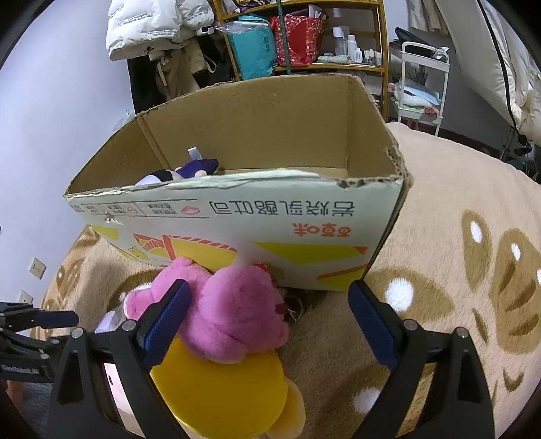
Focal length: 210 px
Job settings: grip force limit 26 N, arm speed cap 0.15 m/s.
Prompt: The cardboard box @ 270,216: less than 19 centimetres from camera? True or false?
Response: true

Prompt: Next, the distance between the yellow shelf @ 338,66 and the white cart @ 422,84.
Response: 42.7 centimetres

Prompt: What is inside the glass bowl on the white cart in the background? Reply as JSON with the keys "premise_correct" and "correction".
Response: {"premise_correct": false, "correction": "No glass bowl can be seen on the white cart; there are folded-looking light items on its shelf."}

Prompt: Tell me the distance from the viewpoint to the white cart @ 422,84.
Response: 60.8 centimetres

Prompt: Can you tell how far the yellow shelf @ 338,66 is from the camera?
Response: 66.4 centimetres

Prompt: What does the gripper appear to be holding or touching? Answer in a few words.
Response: a pink plush item

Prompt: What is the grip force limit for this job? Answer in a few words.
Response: 26 N

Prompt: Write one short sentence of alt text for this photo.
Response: Black gripper fingers reach toward pink and yellow plush items beside an open cardboard box on a beige patterned cover.

